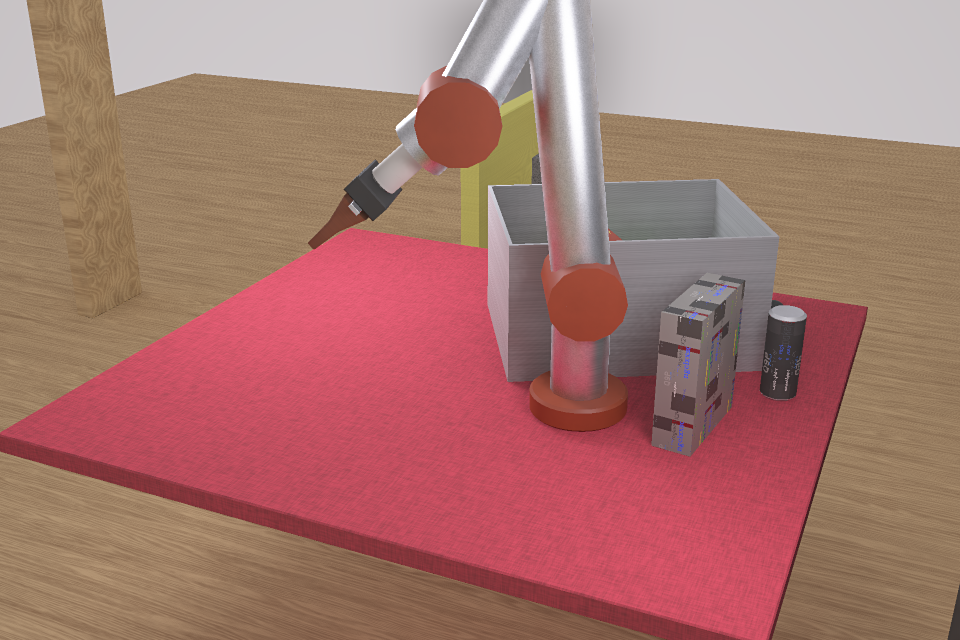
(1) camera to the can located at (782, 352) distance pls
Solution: 5.1 feet.
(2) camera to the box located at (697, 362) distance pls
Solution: 4.5 feet.
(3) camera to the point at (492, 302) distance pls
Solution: 6.0 feet.
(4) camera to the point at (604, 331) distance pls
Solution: 4.7 feet.
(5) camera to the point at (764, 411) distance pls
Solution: 5.1 feet.
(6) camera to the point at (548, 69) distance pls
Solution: 4.4 feet.
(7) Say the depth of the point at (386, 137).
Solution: Somewhere near 19.1 feet.
